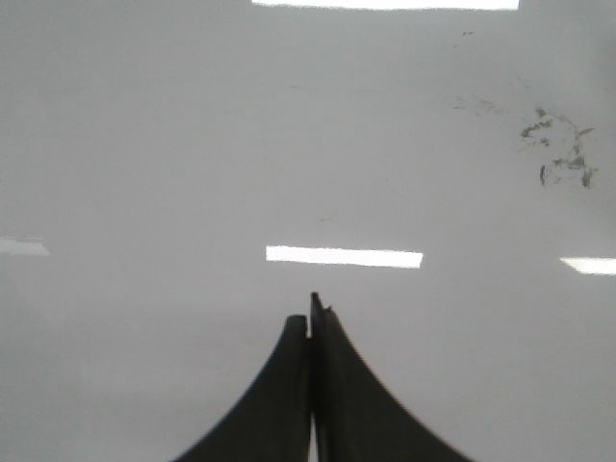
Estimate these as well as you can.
[request] what depth is point 70,101 at
I need it in inches.
[reply] 13.9
[request] Compute the depth of point 329,181 in camera coordinates. I need it in inches.
[reply] 13.5
[request] What is the distance between the camera and point 202,228? I need it in inches.
[reply] 13.4
[request] Taking depth into account, what's the distance between point 367,304 and point 293,160? I need it in inches.
[reply] 4.6
[request] What's the depth to point 113,20? I need it in inches.
[reply] 14.3
